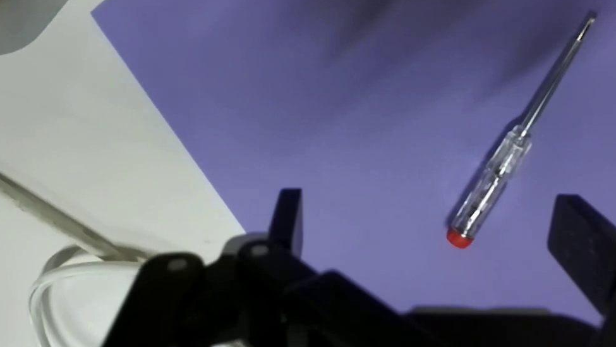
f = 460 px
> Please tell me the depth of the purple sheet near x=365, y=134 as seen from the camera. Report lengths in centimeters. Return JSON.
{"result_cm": 27}
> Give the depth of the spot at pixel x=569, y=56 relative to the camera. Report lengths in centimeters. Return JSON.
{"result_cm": 23}
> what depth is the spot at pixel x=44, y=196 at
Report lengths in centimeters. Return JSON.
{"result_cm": 32}
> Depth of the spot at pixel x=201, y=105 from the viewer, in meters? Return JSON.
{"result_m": 0.28}
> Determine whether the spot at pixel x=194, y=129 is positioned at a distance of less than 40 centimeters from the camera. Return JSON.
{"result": true}
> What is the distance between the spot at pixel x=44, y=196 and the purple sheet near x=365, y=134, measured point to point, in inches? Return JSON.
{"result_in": 9}
